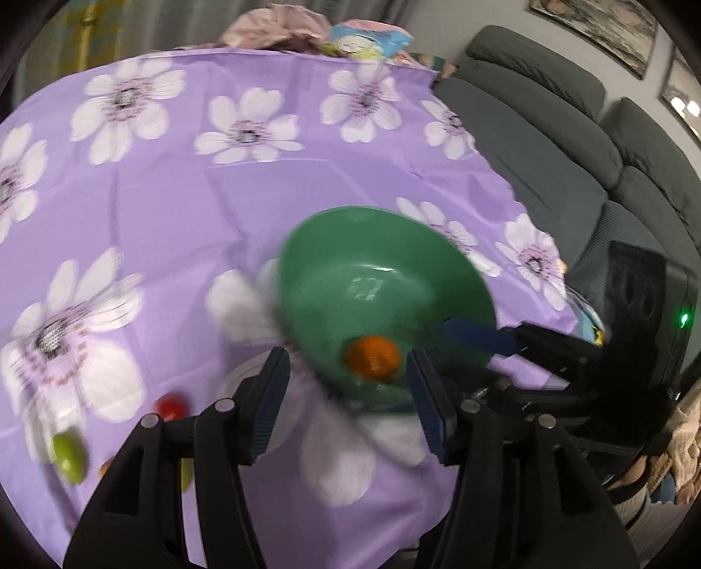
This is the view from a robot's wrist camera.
What distance is there between the grey sofa @ x=548, y=145 and the surface at x=467, y=228? Roughly is fine. Don't use digits. Forty-six centimetres
i need the depth for the surface at x=317, y=484
Roughly is fine. Don't use digits. Sixteen centimetres
What's the straight distance from the purple cloth @ x=175, y=206 over to the surface at x=125, y=276? Roughly is fine. Don't use digits. Thirteen centimetres
Please tell me the depth of the grey sofa @ x=548, y=145 as seen from the camera. Roughly is fine. Don't use digits. Fifty-six centimetres
Judging by depth only, is the red tomato @ x=172, y=405 nearer to the viewer than the purple cloth @ x=175, y=206? Yes
Which lies at a shorter distance from the camera: the surface at x=320, y=306 or the surface at x=518, y=290? The surface at x=320, y=306
What's the range from the camera to the surface at x=467, y=228? Roughly is fine. Don't use digits. Fifty-two centimetres
